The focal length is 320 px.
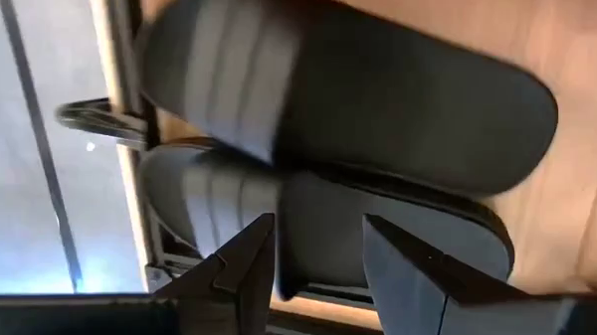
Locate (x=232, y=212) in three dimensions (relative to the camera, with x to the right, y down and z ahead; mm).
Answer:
(-43, 29, 208)

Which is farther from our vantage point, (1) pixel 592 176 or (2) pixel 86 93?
(2) pixel 86 93

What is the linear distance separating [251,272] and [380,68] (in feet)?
0.514

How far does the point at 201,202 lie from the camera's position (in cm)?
21.7

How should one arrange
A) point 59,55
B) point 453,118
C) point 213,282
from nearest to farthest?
point 213,282 < point 453,118 < point 59,55

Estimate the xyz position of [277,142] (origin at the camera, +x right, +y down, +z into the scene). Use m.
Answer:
(-0.012, -0.014, 0.186)

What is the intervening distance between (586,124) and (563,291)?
0.369 feet

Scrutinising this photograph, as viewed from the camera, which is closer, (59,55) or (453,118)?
(453,118)

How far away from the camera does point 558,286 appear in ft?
0.704

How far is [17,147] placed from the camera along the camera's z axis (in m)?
1.508

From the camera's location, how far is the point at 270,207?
20.3 cm

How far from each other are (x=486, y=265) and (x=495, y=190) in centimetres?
5.4

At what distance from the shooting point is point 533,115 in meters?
0.178

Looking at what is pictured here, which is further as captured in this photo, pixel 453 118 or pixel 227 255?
pixel 453 118

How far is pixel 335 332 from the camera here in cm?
27.0

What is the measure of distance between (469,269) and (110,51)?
265 millimetres

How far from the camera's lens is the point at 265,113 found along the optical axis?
0.592 ft

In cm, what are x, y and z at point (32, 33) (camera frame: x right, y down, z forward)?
(-108.1, -54.6, 128.9)

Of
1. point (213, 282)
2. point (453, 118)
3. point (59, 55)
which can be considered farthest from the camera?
point (59, 55)

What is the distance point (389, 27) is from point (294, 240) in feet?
0.483

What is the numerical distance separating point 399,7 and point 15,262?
7.877 ft

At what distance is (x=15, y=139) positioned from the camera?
1.496 metres

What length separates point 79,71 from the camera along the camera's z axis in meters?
1.280
